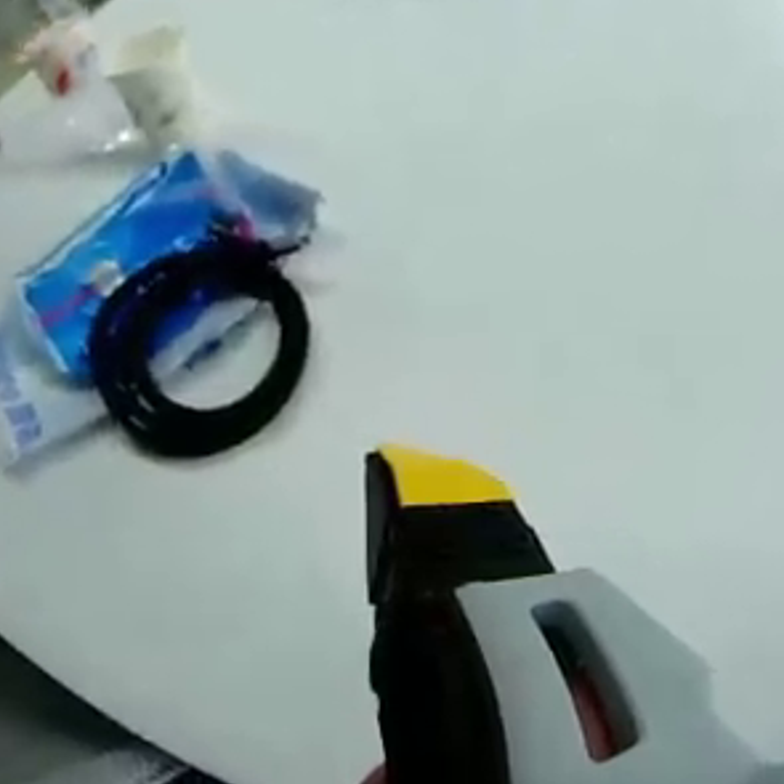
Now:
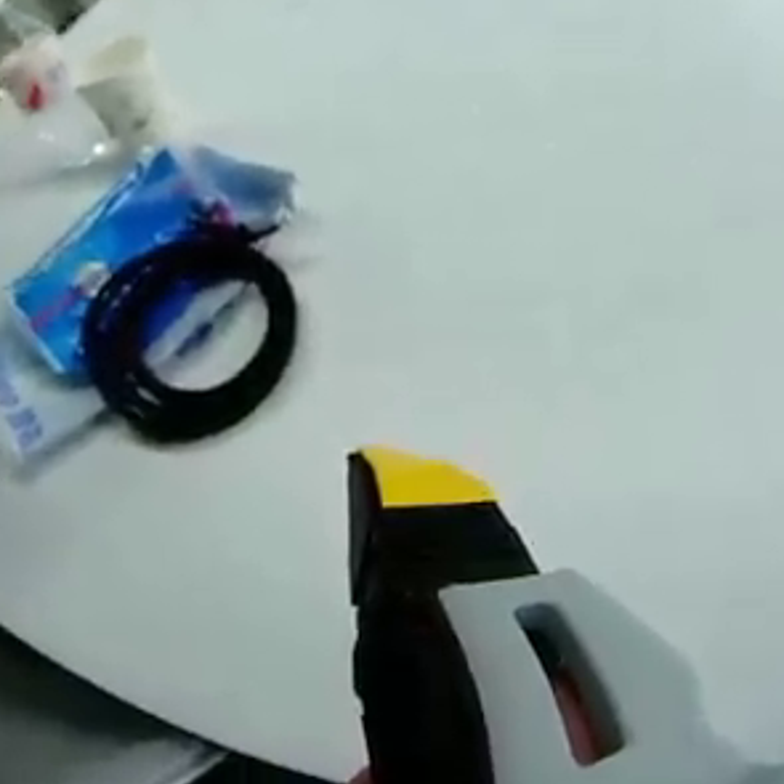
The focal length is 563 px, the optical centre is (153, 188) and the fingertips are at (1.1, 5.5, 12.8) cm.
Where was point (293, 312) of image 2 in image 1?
[305, 335]
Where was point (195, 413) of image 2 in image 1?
[198, 431]
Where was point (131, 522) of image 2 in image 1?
[128, 533]
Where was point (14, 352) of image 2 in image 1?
[19, 345]
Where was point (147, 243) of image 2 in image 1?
[165, 247]
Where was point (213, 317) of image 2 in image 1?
[224, 333]
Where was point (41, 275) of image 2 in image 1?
[52, 270]
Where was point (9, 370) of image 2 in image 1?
[12, 363]
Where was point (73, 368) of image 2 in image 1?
[77, 368]
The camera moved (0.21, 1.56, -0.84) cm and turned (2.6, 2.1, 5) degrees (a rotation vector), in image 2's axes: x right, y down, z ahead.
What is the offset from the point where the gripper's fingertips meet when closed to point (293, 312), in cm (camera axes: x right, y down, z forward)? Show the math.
In image 1: (305, 335)
Lens distortion: too large to triangulate
Estimated depth ≈ 24.2 cm
Right of the camera ≈ 6.2 cm
Down from the camera ≈ 5.5 cm
From the fingertips = (right, down, depth) - fingertips = (6.2, 5.5, 24.2) - (1.1, 5.5, 12.8) = (5.1, 0.0, 11.4) cm
Between the fingers? no
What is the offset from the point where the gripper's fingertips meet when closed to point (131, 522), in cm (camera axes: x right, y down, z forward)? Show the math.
In image 1: (128, 533)
Lens distortion: too large to triangulate
Estimated depth ≈ 21.1 cm
Right of the camera ≈ -0.9 cm
Down from the camera ≈ 14.3 cm
From the fingertips = (right, down, depth) - fingertips = (-0.9, 14.3, 21.1) - (1.1, 5.5, 12.8) = (-2.0, 8.8, 8.3) cm
Between the fingers? no
